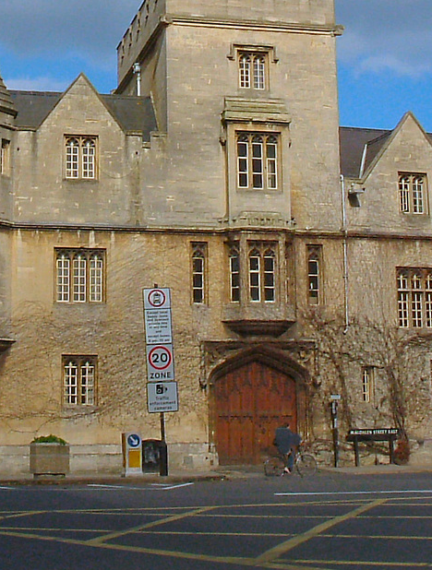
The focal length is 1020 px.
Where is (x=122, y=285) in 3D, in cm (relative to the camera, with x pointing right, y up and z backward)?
(-294, -1, -3195)

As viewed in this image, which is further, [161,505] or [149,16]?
[149,16]

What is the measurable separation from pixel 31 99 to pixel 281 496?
21.1 meters

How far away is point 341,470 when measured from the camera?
96.0ft

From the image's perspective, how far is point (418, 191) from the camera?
34948mm

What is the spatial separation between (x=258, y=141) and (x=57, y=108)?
6564 millimetres

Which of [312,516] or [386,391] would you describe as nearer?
[312,516]

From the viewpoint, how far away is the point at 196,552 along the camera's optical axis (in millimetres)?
11753

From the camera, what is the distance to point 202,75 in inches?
1318

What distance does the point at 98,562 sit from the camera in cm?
1114

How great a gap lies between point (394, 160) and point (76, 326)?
12206 millimetres

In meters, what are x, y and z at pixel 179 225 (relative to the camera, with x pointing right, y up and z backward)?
(-1.17, 1.91, -32.55)

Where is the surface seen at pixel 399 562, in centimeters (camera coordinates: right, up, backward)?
(196, -296, -1089)

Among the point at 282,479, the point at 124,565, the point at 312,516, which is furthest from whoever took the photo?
the point at 282,479

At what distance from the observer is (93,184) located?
1268 inches

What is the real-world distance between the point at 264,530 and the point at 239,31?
23.4 metres

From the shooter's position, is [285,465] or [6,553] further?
[285,465]

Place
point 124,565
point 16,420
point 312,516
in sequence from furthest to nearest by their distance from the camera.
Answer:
point 16,420
point 312,516
point 124,565

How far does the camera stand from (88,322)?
104ft

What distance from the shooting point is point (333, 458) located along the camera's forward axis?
32520 mm

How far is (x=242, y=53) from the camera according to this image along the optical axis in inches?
1338

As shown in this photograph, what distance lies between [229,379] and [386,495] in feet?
44.6

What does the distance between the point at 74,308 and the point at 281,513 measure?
16.8 m
